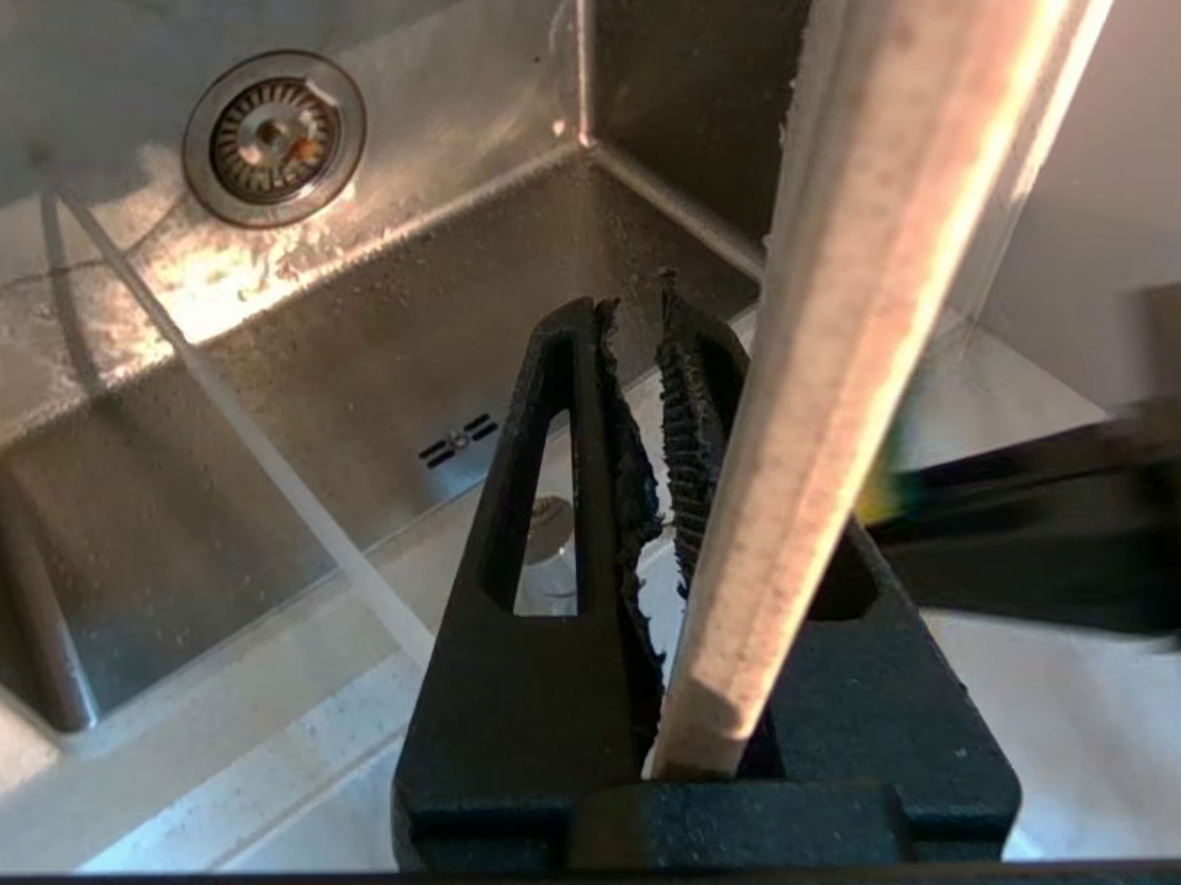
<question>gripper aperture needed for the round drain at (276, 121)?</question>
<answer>roughly 112 millimeters</answer>
